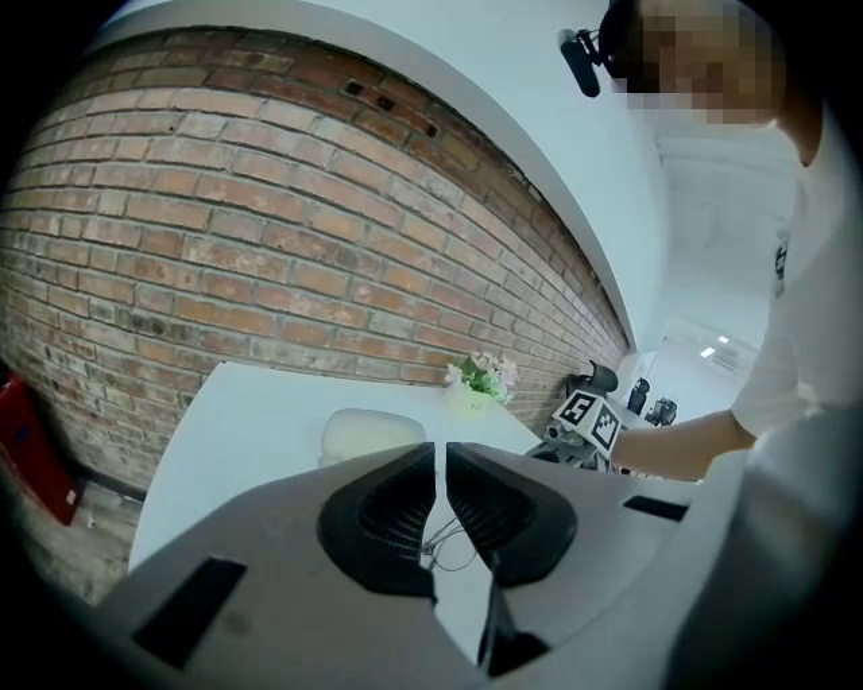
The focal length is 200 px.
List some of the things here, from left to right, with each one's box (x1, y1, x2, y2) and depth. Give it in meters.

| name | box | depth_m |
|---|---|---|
| white plastic container | [320, 408, 426, 466] | 0.288 |
| flower pot with flowers | [445, 352, 518, 416] | 0.508 |

